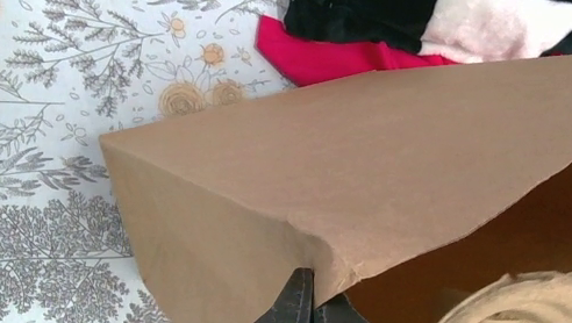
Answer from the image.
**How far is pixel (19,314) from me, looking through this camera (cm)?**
36.8cm.

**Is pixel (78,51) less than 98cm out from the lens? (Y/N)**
Y.

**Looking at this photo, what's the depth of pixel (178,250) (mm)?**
261mm.

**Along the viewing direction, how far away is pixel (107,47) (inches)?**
16.9in.

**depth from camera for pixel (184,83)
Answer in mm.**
446mm.

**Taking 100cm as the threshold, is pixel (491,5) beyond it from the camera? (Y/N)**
N.

